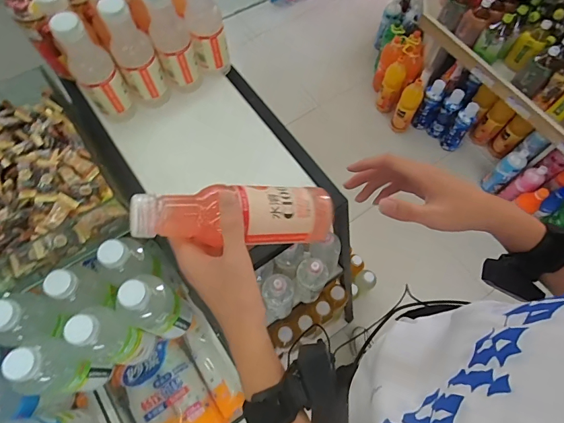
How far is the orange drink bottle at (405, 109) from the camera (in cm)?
181.3
